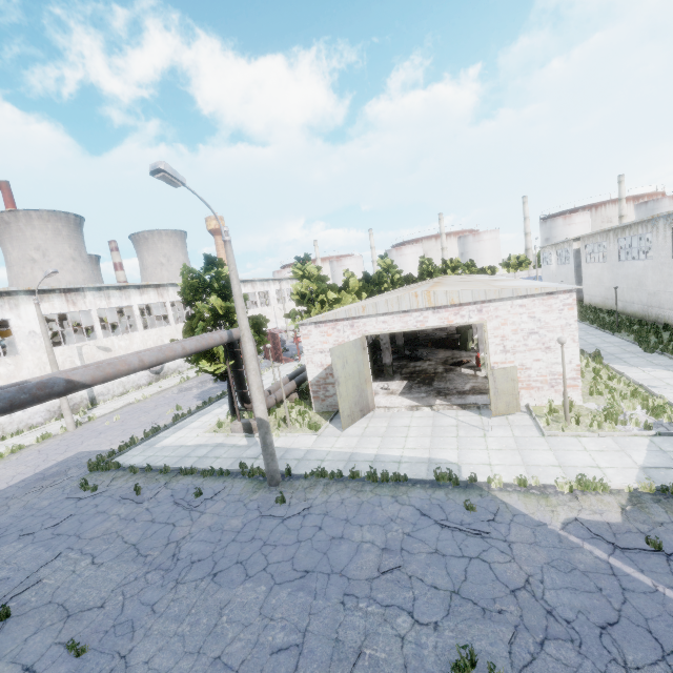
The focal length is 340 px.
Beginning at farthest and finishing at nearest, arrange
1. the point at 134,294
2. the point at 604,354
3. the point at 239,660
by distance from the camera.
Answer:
the point at 134,294
the point at 604,354
the point at 239,660

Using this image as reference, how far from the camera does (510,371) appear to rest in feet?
46.1

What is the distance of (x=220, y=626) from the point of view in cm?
700

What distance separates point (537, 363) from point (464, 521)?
878cm

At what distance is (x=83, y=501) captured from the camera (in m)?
13.0

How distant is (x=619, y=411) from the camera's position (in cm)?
1274

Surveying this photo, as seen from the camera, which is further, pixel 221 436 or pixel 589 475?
pixel 221 436

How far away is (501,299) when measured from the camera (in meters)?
14.7

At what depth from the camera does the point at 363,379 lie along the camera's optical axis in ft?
54.7

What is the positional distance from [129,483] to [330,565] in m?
10.1

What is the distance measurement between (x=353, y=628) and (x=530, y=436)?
928 cm

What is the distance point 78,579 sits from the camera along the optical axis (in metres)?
8.92

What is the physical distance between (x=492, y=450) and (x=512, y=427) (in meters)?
2.10

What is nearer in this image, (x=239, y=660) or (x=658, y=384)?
(x=239, y=660)

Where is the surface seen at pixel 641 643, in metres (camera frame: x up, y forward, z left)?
(-5.05, 5.54, -5.03)

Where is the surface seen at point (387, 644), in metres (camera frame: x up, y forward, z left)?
(-5.62, 6.14, -0.93)

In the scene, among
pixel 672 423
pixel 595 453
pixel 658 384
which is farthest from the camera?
pixel 658 384

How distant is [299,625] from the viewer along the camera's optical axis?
6758 millimetres

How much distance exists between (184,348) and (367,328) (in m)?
8.42

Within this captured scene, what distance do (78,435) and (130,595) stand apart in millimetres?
17071

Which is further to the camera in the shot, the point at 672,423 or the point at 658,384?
the point at 658,384

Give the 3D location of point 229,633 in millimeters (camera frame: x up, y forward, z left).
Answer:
(-6011, 6809, 2160)

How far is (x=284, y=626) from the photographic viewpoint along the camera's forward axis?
678cm
